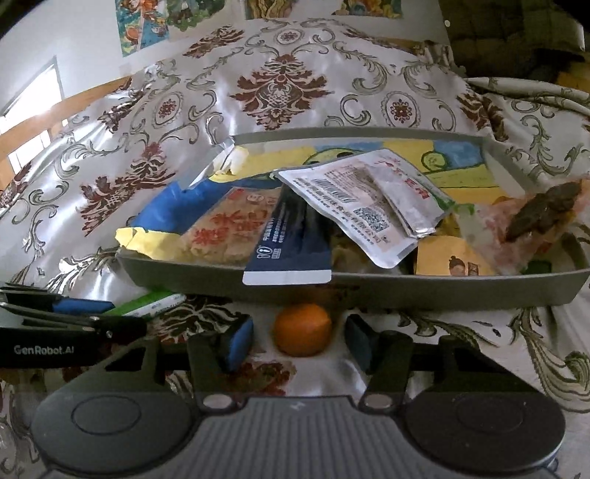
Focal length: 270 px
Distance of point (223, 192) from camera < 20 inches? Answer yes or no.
yes

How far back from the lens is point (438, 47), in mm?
Depth: 541 millimetres.

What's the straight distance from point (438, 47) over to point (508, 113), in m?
Close to 0.412 metres.

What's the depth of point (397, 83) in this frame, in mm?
It's about 370 millimetres away.

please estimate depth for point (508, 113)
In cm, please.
Roughly 32.8 centimetres from the viewpoint.

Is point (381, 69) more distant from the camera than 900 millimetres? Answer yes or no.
no

